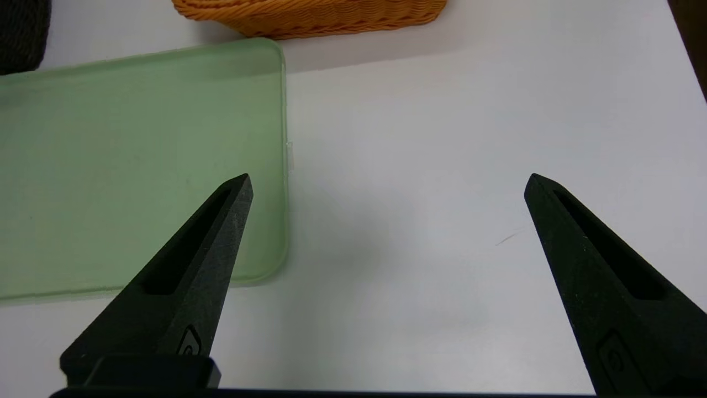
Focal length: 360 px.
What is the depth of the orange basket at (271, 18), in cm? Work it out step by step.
Real span ≈ 24.2 cm
Edge pixels: (194, 19), (433, 19)
Apparent span = 433 - 194 = 239 px
Distance from the camera = focal length * real span / apparent span = 360 * 24.2 / 239 = 36.5 cm
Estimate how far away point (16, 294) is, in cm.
35.8
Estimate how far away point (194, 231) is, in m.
0.091
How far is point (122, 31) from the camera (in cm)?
44.4
